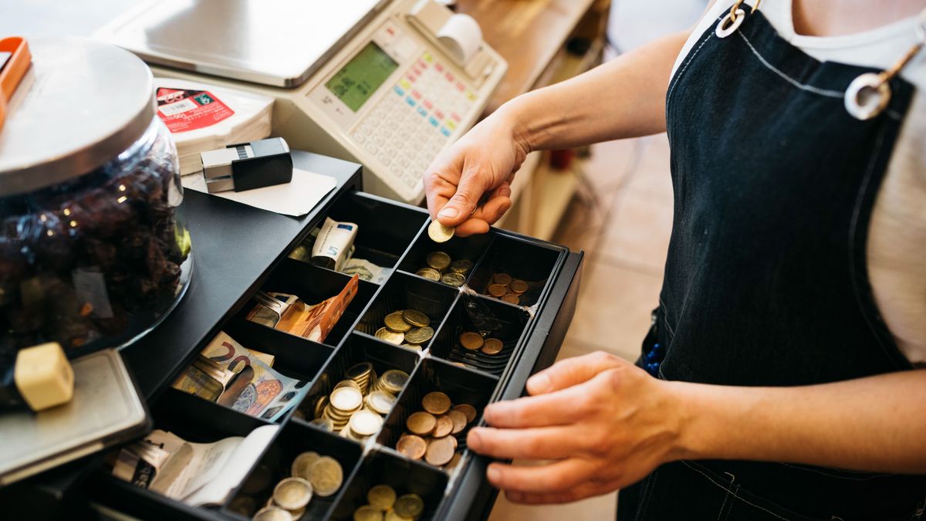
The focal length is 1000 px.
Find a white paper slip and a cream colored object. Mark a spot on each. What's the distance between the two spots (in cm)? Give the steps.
White paper slip: at (278, 194), depth ≈ 89.2 cm
Cream colored object: at (43, 377), depth ≈ 64.5 cm
Gap in the image plane ≈ 17.1 cm
Depth gap = 89.2 − 64.5 = 24.7 cm
Total distance = √(gap in the image plane² + depth gap²) = √(17.1² + 24.7²) = 30.0 cm
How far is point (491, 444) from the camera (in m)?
0.698
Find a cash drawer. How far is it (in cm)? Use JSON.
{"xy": [362, 345], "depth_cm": 79.4}
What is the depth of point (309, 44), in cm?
106.3
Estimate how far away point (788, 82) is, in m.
0.743
